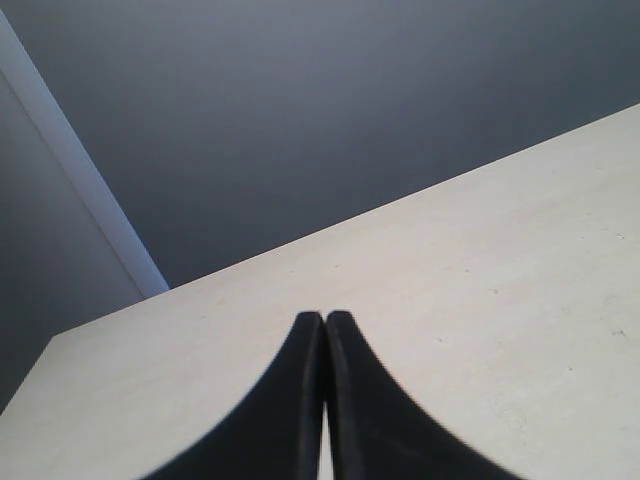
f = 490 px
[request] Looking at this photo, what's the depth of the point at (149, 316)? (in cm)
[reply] 67.2 cm
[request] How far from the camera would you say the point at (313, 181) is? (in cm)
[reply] 96.0 cm
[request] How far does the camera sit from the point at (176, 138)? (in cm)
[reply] 91.1 cm
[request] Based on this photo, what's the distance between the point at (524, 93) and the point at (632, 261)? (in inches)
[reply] 23.8 in
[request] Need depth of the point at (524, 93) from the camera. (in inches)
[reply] 37.0 in
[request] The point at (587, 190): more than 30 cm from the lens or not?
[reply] yep
